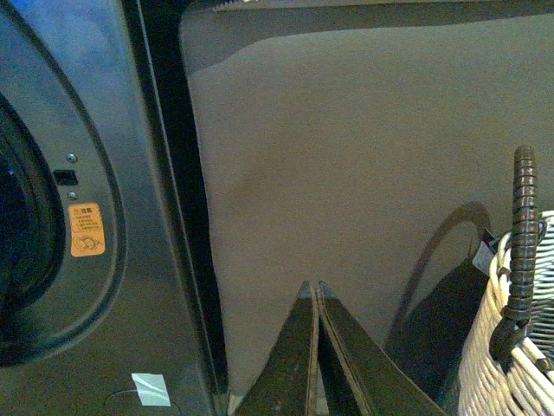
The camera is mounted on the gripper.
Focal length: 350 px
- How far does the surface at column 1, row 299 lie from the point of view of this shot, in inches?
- approx. 14.3 in
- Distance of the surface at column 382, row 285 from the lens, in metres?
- approx. 0.376 m
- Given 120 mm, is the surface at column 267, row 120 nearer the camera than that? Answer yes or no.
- no
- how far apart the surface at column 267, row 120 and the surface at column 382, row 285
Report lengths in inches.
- approx. 8.6 in
